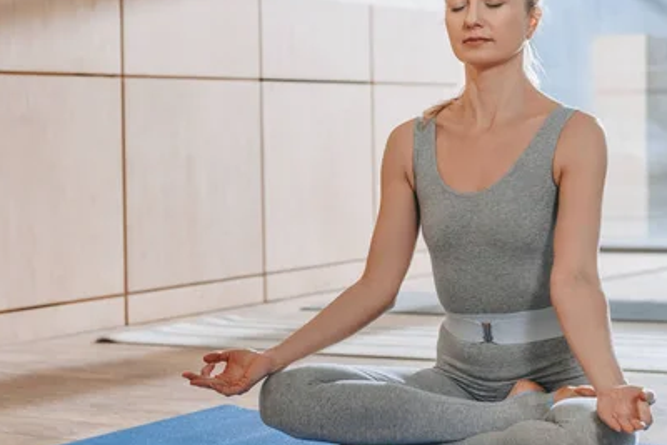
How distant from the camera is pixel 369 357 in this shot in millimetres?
3740

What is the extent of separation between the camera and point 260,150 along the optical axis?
516cm

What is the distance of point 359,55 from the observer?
570 cm

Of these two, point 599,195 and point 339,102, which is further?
point 339,102

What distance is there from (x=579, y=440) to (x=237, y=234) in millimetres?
3083

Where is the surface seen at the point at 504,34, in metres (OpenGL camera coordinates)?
(0.26, 0.29, -2.27)

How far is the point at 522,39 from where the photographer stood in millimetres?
2319

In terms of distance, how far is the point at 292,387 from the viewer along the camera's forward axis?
7.45 ft

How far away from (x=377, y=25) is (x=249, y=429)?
3.33 m

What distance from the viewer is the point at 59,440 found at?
2.70m

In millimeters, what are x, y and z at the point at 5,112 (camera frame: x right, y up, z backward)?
(-909, 305, -4087)

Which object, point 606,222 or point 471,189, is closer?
point 471,189

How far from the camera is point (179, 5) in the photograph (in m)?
4.74

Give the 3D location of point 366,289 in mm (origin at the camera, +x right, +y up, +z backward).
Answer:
(51, -105, -2331)

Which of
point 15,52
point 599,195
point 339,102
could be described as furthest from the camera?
point 339,102

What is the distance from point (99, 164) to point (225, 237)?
69cm

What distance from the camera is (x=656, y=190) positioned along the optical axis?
22.0 feet

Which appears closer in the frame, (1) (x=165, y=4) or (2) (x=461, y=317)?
(2) (x=461, y=317)

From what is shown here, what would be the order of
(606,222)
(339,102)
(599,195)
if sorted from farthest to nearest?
(606,222)
(339,102)
(599,195)

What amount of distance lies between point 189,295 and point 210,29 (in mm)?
884

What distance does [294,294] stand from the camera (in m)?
5.32

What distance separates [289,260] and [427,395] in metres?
3.09

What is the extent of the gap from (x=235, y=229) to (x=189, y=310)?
1.22 feet
